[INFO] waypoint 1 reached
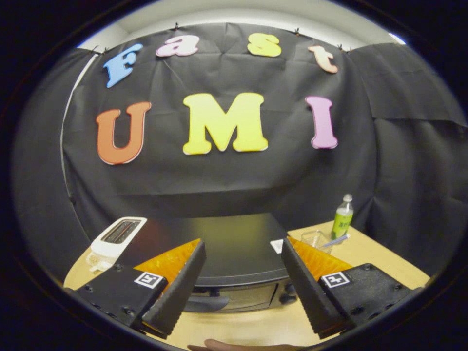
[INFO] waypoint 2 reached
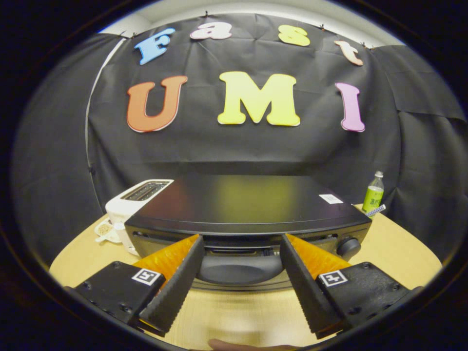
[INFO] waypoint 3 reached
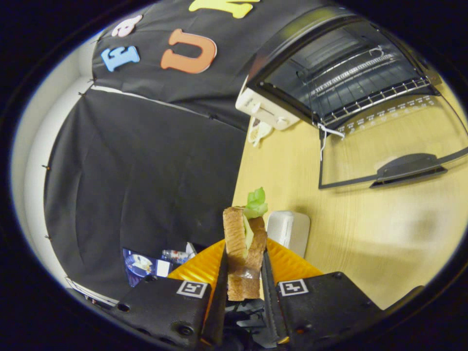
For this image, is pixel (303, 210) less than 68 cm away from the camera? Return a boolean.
true

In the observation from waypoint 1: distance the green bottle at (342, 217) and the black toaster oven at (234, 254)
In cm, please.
Best guess: 38.7 cm.

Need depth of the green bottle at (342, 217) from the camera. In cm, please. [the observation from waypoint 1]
It's 40.6 cm away.

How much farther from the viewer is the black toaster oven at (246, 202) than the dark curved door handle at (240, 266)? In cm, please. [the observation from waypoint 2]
The black toaster oven at (246, 202) is 10.6 cm farther back.

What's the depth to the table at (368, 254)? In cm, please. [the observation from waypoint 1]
Somewhere near 32.9 cm.

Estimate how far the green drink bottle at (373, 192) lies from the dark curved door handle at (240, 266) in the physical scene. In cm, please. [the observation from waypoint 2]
Approximately 49.6 cm.

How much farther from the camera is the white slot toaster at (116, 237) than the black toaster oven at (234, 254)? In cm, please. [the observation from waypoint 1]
The white slot toaster at (116, 237) is 6.7 cm farther back.

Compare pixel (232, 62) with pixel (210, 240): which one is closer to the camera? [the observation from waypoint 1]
Pixel (210, 240) is closer to the camera.

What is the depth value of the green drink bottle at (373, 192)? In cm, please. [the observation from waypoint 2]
Somewhere near 35.6 cm.

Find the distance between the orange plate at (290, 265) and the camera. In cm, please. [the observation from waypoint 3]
That's 8.3 cm.

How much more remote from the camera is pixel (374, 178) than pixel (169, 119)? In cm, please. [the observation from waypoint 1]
13.8 cm.

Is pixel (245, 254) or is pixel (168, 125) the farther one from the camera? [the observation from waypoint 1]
Pixel (168, 125) is deeper.

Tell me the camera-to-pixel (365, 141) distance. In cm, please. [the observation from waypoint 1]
It's 69.5 cm away.

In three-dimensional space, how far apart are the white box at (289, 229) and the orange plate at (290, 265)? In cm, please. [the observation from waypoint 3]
Roughly 15.6 cm.

